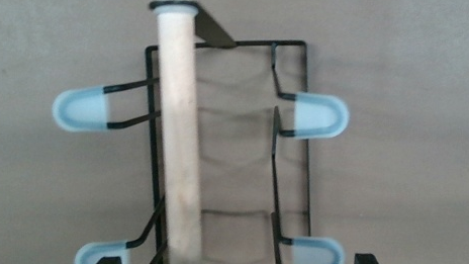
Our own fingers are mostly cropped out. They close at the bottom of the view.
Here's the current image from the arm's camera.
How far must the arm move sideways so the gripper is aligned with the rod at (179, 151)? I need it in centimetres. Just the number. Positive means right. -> -2.4
